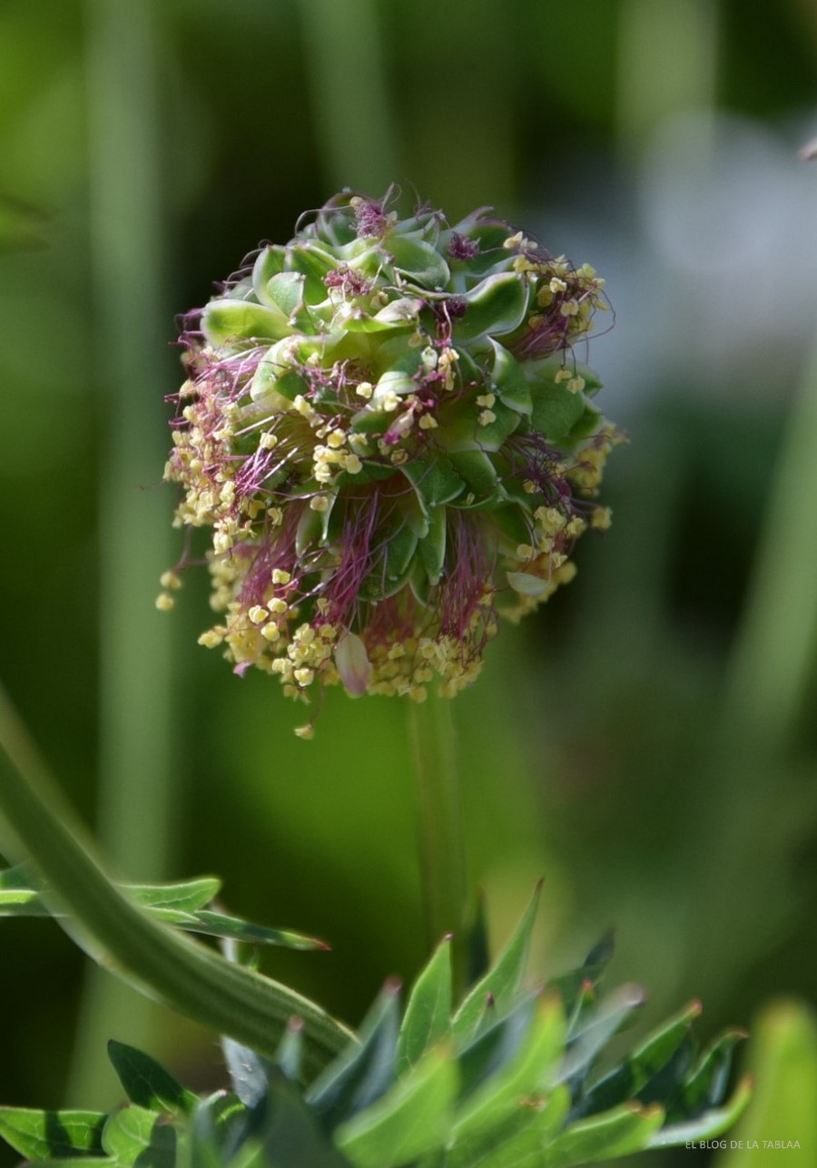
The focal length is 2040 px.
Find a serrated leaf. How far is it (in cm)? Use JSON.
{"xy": [238, 928], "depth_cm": 5.3}
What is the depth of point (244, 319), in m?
0.059
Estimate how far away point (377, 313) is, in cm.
5.8
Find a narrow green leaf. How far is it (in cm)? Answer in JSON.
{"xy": [498, 977], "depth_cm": 5.5}
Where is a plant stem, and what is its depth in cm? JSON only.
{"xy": [439, 829], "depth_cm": 6.2}
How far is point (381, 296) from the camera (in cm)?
5.8
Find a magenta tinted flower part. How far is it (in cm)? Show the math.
Pixel: (387, 445)
Edges: (303, 731), (476, 211)
Span in pixels = √((476 − 303)² + (731 − 211)²) = 548 px
Physical span ≈ 1.6 cm
Distance = focal length × physical span ÷ span in pixels = 2040 × 1.6 ÷ 548 = 6.0 cm
